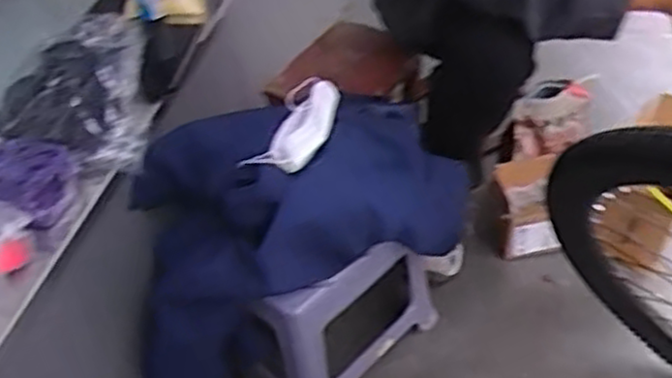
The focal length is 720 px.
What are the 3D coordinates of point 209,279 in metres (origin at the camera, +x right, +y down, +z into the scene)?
(-0.159, 0.114, 0.903)

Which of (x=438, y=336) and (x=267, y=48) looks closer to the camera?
(x=438, y=336)

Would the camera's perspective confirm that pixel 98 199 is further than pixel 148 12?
No

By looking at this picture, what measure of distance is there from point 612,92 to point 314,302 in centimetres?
68.2

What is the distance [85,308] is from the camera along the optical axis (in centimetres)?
87.1

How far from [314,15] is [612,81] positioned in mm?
964

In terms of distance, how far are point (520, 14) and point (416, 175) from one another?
256 mm

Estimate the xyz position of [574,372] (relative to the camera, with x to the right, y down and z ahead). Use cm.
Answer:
(36.9, 28.4, 110.9)

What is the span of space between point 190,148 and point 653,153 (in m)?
0.60

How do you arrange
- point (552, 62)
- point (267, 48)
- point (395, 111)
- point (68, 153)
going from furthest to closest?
1. point (267, 48)
2. point (552, 62)
3. point (395, 111)
4. point (68, 153)

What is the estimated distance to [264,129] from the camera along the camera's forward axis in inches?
39.37

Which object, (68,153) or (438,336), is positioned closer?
(68,153)

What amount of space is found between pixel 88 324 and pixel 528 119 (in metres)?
0.80

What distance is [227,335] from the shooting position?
0.98m

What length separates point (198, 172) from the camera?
98.0cm

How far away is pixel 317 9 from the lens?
196.9 centimetres

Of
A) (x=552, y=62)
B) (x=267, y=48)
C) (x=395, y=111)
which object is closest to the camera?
(x=395, y=111)

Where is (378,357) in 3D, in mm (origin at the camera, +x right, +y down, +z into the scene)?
(64, 256, 1090)

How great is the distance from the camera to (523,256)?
4.104ft

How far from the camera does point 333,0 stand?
6.443 ft

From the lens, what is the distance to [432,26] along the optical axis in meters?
1.09

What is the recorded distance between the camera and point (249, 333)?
0.96 meters

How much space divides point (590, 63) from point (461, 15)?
32.3 cm
